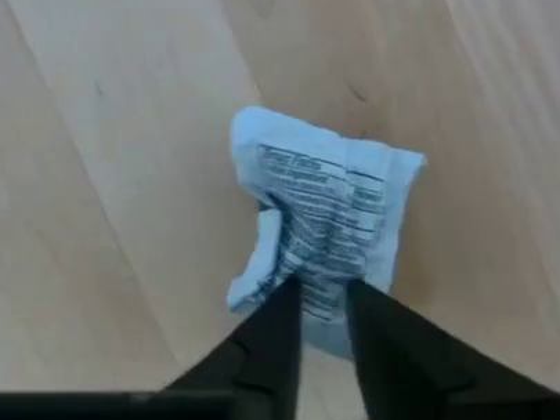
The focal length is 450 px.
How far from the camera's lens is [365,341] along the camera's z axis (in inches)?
3.54

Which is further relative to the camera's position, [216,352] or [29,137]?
[29,137]

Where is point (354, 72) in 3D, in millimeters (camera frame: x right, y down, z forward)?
(17, -31, 101)

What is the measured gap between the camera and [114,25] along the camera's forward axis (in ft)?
0.334

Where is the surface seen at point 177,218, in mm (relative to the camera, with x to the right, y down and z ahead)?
(-24, 2, 106)

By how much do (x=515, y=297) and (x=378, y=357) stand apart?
0.044m

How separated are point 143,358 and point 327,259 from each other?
2.06 inches

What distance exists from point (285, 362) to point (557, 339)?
74mm

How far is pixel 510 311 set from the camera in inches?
4.15

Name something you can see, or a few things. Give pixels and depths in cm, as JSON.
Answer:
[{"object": "small white sachet", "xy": [321, 220], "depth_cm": 9.6}, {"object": "bare wooden desk", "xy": [43, 172], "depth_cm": 10.6}]

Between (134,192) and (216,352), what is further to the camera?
(134,192)

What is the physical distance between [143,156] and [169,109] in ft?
0.041

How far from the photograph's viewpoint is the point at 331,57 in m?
0.101

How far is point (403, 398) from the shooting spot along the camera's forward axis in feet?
0.235

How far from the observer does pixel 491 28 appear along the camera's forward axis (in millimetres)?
99

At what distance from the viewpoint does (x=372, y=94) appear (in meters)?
0.102

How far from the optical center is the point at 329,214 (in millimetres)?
95
